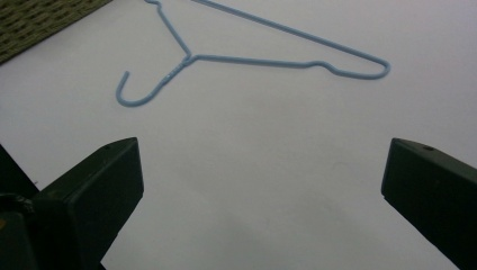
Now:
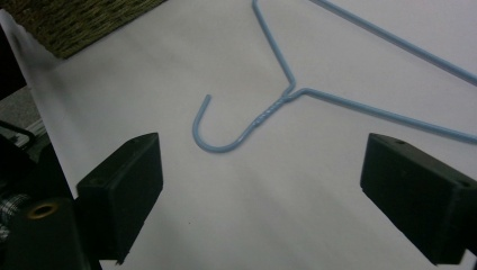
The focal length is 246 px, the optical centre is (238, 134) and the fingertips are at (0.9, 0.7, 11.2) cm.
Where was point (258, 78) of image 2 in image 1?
[163, 54]
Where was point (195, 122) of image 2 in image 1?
[118, 89]
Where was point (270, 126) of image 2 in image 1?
[175, 83]
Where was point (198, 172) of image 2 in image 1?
[121, 121]
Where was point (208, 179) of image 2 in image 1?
[129, 124]
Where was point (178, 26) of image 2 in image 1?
[98, 31]
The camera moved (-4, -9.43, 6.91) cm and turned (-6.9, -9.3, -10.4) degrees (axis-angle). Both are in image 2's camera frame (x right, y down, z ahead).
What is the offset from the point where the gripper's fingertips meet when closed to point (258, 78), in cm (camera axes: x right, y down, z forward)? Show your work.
In image 1: (163, 54)
Lens distortion: small
Corrected for the turn = (163, 54) rotated by (6.9, 9.3, 10.4) degrees = (221, 14)
Shift in y = 14 - 78 = -64 px
Pixels from centre = 14 - 134 = -120 px
Depth = (focal length · move down - pixels from centre · move ahead) / shift = (246 · (-9.43) - (-120) · 6.91) / (-64) = (-2319.78 - (-829.2)) / (-64) = -1490.58 / (-64) = 23.3 cm
Right of the camera = (x - centre x) · depth / focal length = (258 - 238) · 23.3 / 246 = 1.9 cm
Down from the camera = (y - centre y) · depth / focal length = (78 - 134) · 23.3 / 246 = -5.3 cm
From the fingertips = (right, down, depth) - fingertips = (1.9, -5.3, 23.3) - (0.9, 0.7, 11.2) = (1.0, -6.0, 12.1) cm
Would the fingertips close on that exact spot? no
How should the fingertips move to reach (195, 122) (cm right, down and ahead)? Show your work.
In image 1: (118, 89)
Lens distortion: small
Corrected for the turn = (118, 89) rotated by (6.9, 9.3, 10.4) degrees = (173, 44)
Shift in y = 44 - 122 = -78 px
Pixels from centre = 44 - 134 = -90 px
Depth = (focal length · move down - pixels from centre · move ahead) / shift = (246 · (-9.43) - (-90) · 6.91) / (-78) = (-2319.78 - (-621.9)) / (-78) = -1697.88 / (-78) = 21.8 cm
Right of the camera = (x - centre x) · depth / focal length = (195 - 238) · 21.8 / 246 = -3.8 cm
Down from the camera = (y - centre y) · depth / focal length = (122 - 134) · 21.8 / 246 = -1.1 cm
From the fingertips = (right, down, depth) - fingertips = (-3.8, -1.1, 21.8) - (0.9, 0.7, 11.2) = (-4.7, -1.8, 10.6) cm
Would the fingertips close on that exact spot? no
